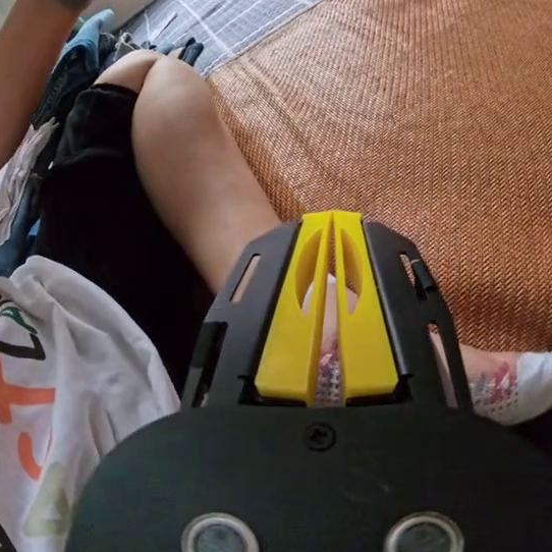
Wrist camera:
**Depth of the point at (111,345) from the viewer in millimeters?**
Approx. 223 millimeters

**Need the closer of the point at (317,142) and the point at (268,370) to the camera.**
The point at (268,370)

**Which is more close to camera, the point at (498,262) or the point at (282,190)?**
The point at (498,262)

